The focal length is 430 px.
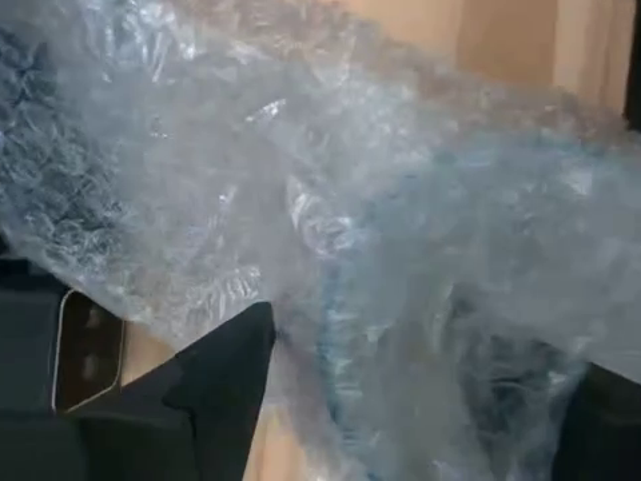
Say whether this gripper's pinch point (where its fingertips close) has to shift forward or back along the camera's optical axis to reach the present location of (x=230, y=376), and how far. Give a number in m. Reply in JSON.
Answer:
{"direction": "back", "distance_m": 0.038}

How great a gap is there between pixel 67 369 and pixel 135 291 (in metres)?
0.034

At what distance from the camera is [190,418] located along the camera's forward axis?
2.18 inches

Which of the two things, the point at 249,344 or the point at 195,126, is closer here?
the point at 249,344

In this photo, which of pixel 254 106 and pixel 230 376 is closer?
pixel 230 376

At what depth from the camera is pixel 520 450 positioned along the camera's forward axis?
74mm

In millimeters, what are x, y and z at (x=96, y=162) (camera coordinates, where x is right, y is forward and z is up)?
(-87, 165, 30)

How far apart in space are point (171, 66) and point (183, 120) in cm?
2.3

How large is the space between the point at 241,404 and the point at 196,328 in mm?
87

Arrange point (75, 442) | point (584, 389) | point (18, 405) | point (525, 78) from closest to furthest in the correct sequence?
point (75, 442) → point (584, 389) → point (18, 405) → point (525, 78)

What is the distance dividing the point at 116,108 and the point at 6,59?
0.146ft

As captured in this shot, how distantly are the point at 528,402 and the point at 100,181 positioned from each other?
0.160 metres

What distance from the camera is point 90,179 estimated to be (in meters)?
0.165

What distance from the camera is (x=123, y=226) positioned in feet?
0.539

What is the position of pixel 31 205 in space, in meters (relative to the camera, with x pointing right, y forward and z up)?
(-0.111, 0.163, 0.014)

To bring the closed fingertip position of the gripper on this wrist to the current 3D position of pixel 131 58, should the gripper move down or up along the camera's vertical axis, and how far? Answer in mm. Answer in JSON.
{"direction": "up", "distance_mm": 91}

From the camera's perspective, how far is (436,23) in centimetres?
21.1

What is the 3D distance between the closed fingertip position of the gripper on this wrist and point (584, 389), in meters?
0.055

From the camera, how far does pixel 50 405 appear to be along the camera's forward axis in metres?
0.141

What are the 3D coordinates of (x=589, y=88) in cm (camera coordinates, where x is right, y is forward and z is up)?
(13.0, 21.0, 7.3)

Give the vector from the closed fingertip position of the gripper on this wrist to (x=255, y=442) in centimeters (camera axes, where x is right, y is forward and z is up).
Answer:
(-3.8, 8.7, -7.3)

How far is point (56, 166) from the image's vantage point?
16.4 centimetres

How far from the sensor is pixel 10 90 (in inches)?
6.38

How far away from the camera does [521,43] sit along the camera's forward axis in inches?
8.26

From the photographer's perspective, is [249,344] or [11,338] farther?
[11,338]

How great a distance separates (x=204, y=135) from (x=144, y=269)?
0.056 m

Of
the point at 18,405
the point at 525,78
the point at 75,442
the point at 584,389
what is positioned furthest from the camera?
the point at 525,78
